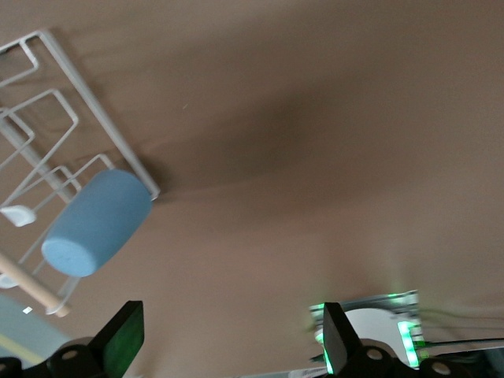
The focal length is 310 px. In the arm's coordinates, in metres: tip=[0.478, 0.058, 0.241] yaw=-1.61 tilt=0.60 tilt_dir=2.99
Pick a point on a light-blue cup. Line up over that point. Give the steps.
Light-blue cup: at (94, 224)
Going straight down, the gripper lands at: (260, 113)
Offset right in the image: about -0.155 m
Offset up in the image: about -0.058 m
Image right, in the arm's axes = (cos(yaw), sin(yaw)) = (cos(-1.61), sin(-1.61)) = (-0.039, -0.999)
Image up, in the arm's axes = (-sin(yaw), cos(yaw)) = (0.999, -0.039)
Move = offset right * image right + offset up * image up = -0.155 * (-0.039, -0.999) + (-0.058) * (0.999, -0.039) = (-0.052, 0.157) m
New position = tip + move = (0.478, 0.058) + (-0.052, 0.157) = (0.426, 0.215) m
Distance to move = sqrt((-0.052)^2 + 0.157^2) = 0.165 m
Already lined up (within 0.02 m)? 0.165 >= 0.02, so no
